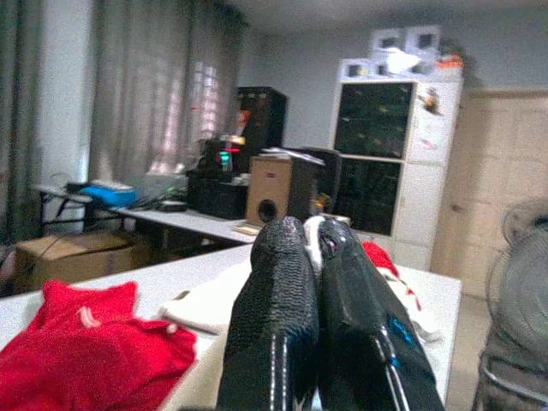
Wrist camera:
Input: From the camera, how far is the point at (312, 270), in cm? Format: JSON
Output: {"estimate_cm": 8}
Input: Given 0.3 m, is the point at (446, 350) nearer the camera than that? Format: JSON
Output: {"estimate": false}
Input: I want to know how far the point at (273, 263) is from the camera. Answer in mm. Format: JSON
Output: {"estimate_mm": 71}
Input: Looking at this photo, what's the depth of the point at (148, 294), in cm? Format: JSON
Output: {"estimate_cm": 68}
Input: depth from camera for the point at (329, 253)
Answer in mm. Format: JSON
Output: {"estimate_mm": 80}
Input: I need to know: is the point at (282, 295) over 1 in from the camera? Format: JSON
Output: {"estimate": true}
